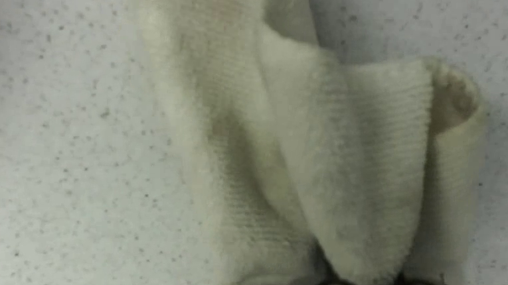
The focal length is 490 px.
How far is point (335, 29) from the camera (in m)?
0.168
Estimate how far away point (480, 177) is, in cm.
20.4
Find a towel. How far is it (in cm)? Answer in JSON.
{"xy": [327, 146], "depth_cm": 13.9}
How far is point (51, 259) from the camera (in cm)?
21.3
